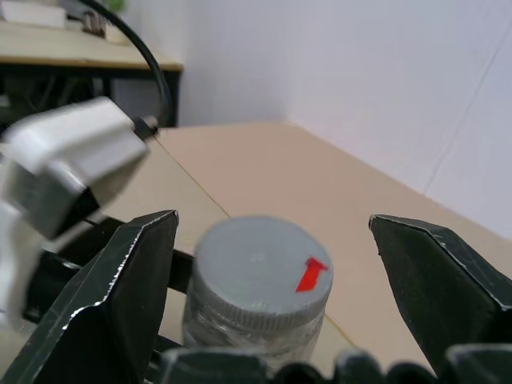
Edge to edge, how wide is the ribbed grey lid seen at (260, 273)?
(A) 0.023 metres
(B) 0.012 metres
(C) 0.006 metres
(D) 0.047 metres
D

